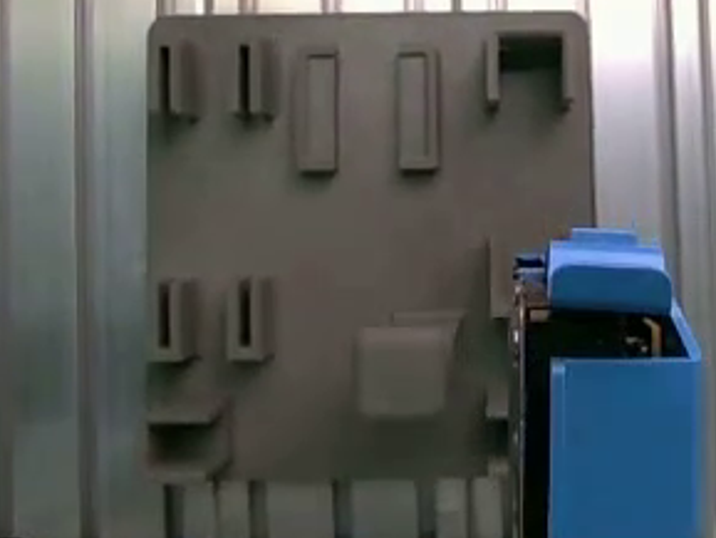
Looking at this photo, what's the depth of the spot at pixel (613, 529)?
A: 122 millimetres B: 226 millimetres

A

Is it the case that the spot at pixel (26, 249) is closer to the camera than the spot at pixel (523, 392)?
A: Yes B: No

B

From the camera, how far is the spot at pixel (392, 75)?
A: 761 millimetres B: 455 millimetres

B

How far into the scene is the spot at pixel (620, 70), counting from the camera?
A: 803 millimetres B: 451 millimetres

B

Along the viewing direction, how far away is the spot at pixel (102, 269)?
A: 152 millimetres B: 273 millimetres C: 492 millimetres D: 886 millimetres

C

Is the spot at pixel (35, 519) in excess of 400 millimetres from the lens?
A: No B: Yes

B

